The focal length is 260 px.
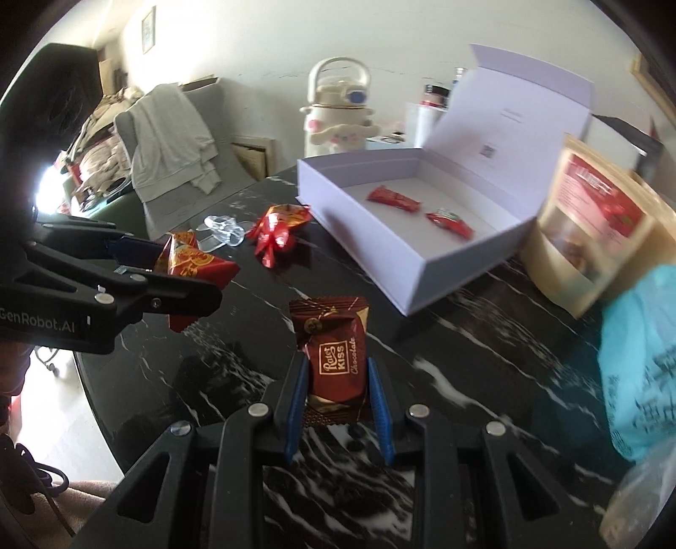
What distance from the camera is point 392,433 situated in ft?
0.233

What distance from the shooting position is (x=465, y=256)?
19.9 centimetres

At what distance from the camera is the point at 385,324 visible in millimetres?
208

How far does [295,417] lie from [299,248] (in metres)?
0.209

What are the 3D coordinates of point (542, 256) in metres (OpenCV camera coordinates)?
(0.244, -0.042, 0.233)

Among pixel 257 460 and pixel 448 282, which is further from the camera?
pixel 448 282

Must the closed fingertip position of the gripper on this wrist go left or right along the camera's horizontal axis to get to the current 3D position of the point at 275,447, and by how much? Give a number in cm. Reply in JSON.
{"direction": "left", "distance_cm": 1.9}

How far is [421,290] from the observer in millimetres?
199

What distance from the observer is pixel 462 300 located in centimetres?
22.9

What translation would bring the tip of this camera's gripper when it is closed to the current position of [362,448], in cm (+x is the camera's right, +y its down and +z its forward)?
(1.5, 6.2, 1.3)

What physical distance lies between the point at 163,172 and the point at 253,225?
0.687 meters

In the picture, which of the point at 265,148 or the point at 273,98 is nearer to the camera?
the point at 273,98

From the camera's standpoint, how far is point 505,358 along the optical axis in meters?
0.186

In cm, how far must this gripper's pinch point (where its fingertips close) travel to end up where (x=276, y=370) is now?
6.8

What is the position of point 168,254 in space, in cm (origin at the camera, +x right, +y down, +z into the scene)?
(-10.4, -2.4, 13.6)

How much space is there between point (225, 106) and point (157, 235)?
0.672 meters

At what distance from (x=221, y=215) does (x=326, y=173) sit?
0.501ft

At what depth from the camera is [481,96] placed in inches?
11.30

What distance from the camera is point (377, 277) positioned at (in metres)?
0.233

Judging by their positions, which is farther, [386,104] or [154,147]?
[154,147]

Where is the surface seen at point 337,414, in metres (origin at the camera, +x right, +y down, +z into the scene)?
(0.001, 0.058, 0.114)

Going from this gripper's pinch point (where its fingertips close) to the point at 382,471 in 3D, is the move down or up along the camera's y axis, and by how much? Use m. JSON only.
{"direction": "down", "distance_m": 0.075}

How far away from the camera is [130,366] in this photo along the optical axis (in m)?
0.163

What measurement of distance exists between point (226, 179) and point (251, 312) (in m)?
0.853

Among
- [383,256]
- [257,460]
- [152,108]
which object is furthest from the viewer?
[152,108]

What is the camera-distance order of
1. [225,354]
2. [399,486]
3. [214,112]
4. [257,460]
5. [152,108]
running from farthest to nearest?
[214,112], [152,108], [225,354], [399,486], [257,460]

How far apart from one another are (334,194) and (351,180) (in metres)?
0.130
